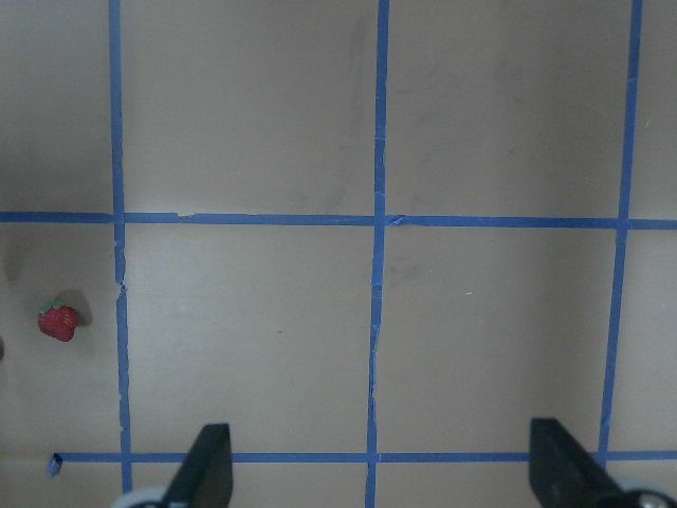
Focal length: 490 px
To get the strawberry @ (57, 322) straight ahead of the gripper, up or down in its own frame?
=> down
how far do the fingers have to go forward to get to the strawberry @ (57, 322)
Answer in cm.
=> 27.1 cm
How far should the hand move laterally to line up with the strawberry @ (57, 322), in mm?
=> 266 mm left
